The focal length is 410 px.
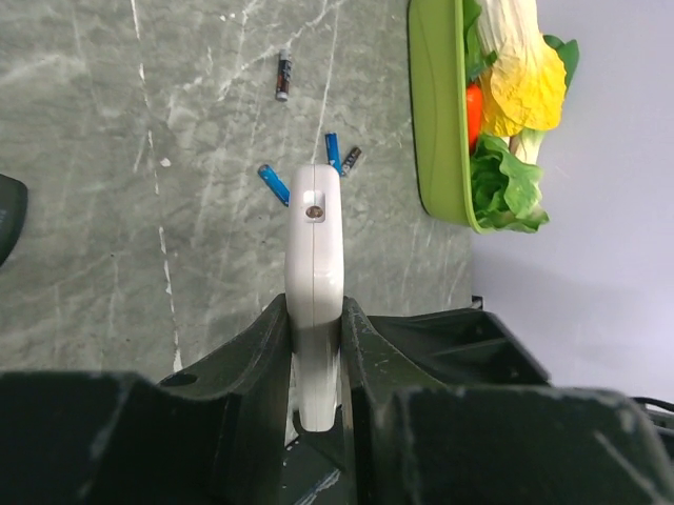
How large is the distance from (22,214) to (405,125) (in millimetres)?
445

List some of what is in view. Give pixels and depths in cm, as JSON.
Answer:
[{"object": "white remote", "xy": [317, 247], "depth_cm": 11.8}, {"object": "tray", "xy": [432, 126], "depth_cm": 52.2}, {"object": "batteries", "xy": [275, 184], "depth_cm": 34.3}, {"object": "worktop", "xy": [106, 210], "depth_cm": 24.4}]

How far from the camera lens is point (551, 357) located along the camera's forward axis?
29.41 inches

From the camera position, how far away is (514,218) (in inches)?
20.83

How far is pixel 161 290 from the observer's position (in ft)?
0.901

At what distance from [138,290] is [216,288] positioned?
60 mm

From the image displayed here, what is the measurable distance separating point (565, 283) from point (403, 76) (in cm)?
45.7

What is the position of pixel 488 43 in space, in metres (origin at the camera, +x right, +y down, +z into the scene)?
(0.179, -0.249, 0.480)

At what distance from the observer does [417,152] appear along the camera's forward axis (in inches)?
21.76

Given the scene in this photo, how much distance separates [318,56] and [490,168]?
0.262m

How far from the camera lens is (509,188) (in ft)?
1.640

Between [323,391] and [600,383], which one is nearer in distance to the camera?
[323,391]

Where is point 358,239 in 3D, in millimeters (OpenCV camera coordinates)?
(25, -18, 459)

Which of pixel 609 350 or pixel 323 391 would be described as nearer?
pixel 323 391

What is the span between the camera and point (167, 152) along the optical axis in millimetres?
274

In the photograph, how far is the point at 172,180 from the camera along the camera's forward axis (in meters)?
0.277

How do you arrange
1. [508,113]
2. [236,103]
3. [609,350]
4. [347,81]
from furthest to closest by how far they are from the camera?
[609,350] > [508,113] > [347,81] > [236,103]

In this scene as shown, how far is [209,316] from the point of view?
306 millimetres
